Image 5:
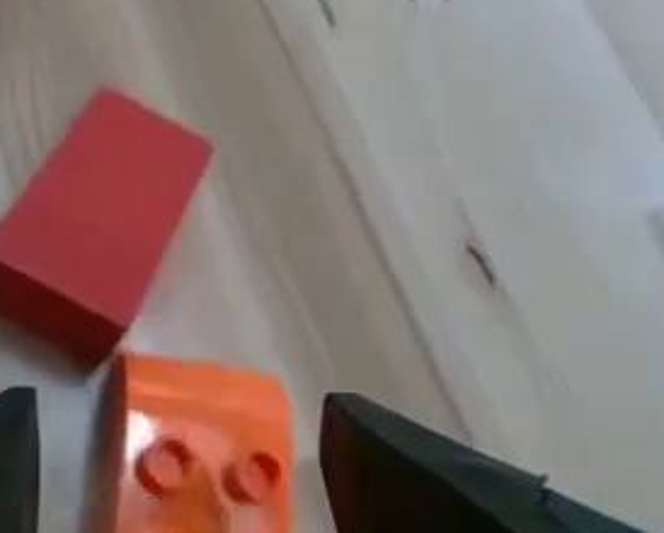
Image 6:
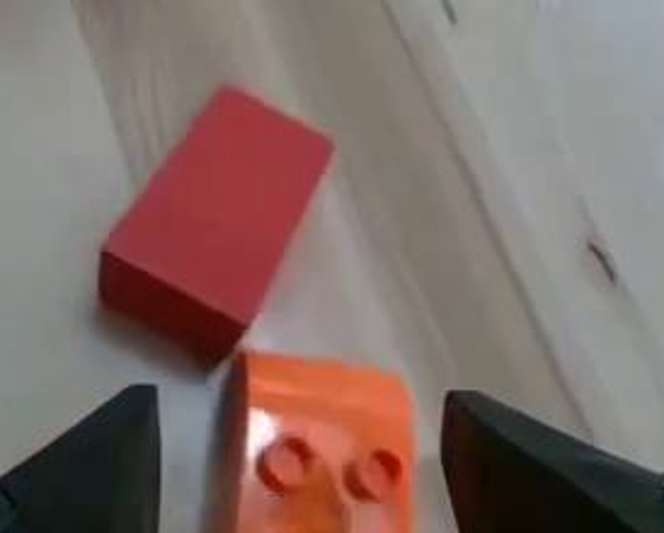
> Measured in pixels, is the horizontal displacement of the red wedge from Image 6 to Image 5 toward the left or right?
left
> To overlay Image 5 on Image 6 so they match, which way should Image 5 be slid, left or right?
right
